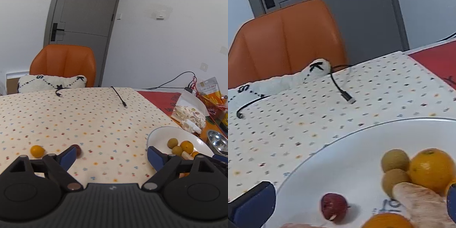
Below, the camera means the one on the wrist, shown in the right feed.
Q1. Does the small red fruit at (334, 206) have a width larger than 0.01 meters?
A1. yep

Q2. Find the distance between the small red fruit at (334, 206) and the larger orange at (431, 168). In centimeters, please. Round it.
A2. 8 centimeters

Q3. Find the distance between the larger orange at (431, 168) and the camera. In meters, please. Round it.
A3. 0.22 meters

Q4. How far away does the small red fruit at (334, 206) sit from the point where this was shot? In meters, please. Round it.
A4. 0.23 meters

